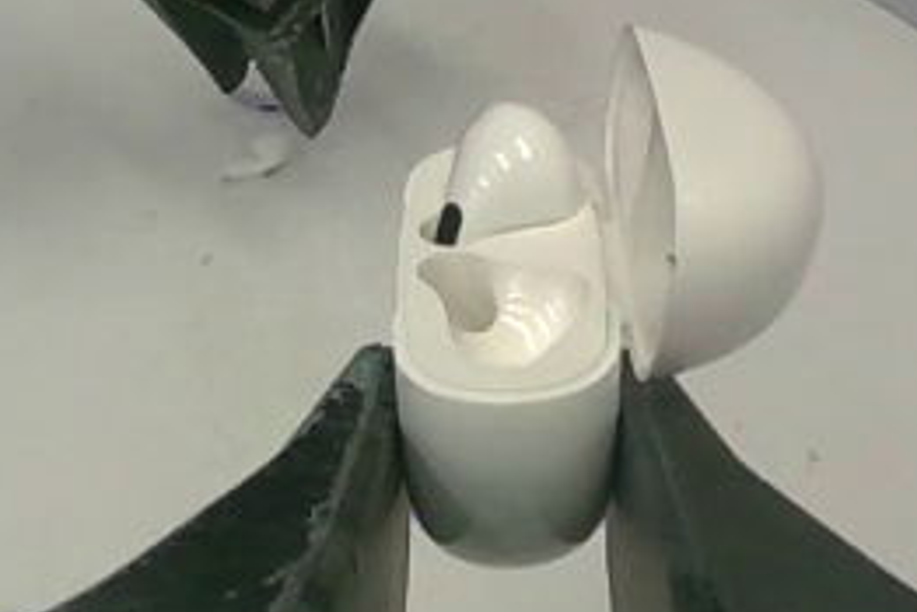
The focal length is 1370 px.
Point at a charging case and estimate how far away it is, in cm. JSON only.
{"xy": [687, 246], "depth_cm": 11.2}
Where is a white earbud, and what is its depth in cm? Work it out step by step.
Pixel: (516, 176)
Endpoints: (450, 178), (573, 155)
Size in the image = sqrt((573 - 450)^2 + (178 - 155)^2) = 125 px
True size ≈ 1.3 cm
Distance = focal length * true size / size in the image = 1370 * 1.3 / 125 = 14.2 cm
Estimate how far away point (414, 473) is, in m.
0.12
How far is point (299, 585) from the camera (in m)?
0.08
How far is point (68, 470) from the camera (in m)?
0.43
